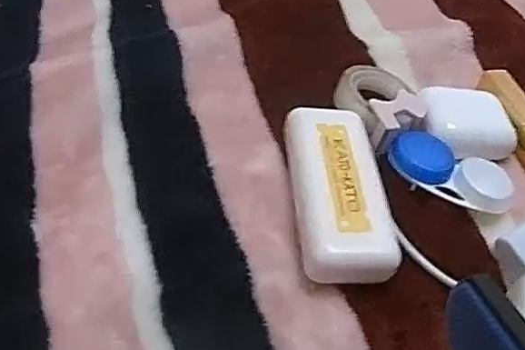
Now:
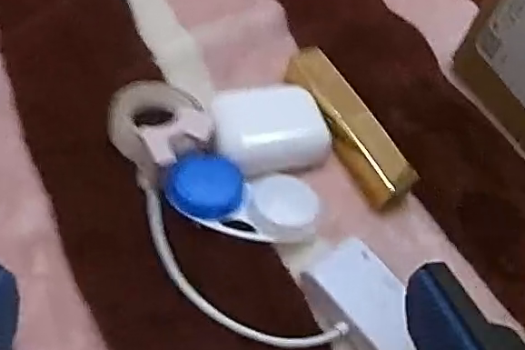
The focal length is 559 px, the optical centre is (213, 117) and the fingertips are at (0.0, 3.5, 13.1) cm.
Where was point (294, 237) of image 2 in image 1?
[496, 208]
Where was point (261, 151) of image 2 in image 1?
[464, 137]
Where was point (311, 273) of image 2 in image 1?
[506, 241]
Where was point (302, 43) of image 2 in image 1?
[485, 61]
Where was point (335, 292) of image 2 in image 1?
out of view
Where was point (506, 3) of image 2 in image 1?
out of view
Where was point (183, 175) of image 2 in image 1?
[403, 143]
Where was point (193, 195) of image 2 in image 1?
[412, 161]
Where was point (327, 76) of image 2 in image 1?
[511, 89]
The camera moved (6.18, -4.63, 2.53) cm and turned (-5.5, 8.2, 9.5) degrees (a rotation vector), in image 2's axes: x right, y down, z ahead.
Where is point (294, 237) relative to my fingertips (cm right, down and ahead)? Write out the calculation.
Match in image 1: (496, 208)
Lens distortion: significant, but it mostly cancels in the depth
Without the rotation = (496, 208) rotated by (5.5, -8.2, -9.5) degrees = (406, 112)
Parallax in y = 112 - 237 = -125 px
Pixels from centre = 112 - 117 = -5 px
Depth = (focal length * move down - pixels from centre * move ahead) / parallax = (559 * (-4.63) - (-5) * 2.53) / (-125) = (-2588.17 - (-12.65)) / (-125) = -2575.52 / (-125) = 20.6 cm
Right of the camera = (x - centre x) * depth / focal length = (294 - 213) * 20.6 / 559 = 3.0 cm
Down from the camera = (y - centre y) * depth / focal length = (237 - 117) * 20.6 / 559 = 4.4 cm
Offset = (right, down, depth) - fingertips = (3.0, 4.4, 20.6) - (0.0, 3.5, 13.1) = (3.0, 0.9, 7.5) cm
Between the fingers? no
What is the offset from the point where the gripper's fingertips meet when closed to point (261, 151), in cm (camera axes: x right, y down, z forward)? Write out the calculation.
Match in image 1: (464, 137)
Lens distortion: too large to triangulate
Estimated depth: about 23.8 cm
Right of the camera = (x - centre x) * depth / focal length = (261 - 213) * 23.8 / 559 = 2.0 cm
Down from the camera = (y - centre y) * depth / focal length = (151 - 117) * 23.8 / 559 = 1.4 cm
Offset = (right, down, depth) - fingertips = (2.0, 1.4, 23.8) - (0.0, 3.5, 13.1) = (2.0, -2.1, 10.7) cm
Between the fingers? no
